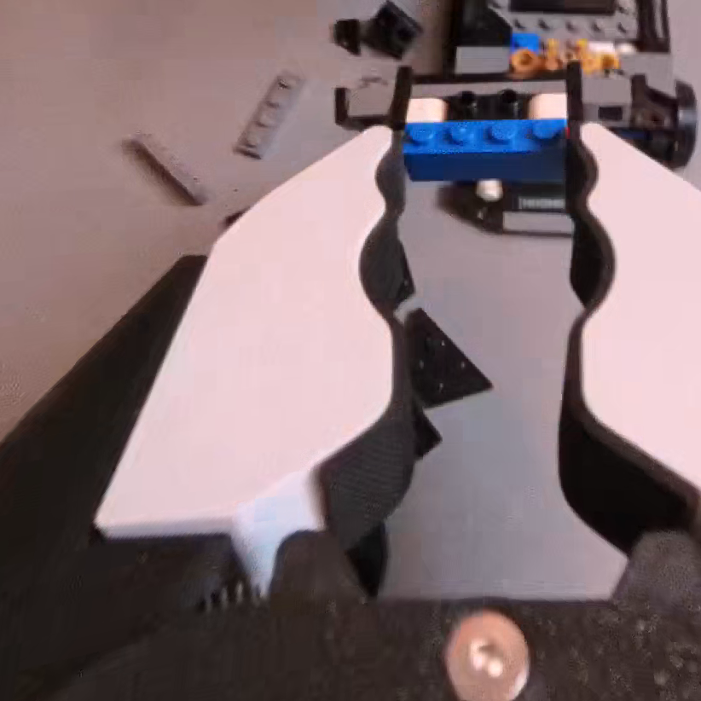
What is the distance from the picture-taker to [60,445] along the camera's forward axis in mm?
80

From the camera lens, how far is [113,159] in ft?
0.764

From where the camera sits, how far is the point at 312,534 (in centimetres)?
6.8

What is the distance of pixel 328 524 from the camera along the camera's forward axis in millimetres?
77

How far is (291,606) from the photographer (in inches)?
2.42

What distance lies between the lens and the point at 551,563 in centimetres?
18.3

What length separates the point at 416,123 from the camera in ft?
0.421
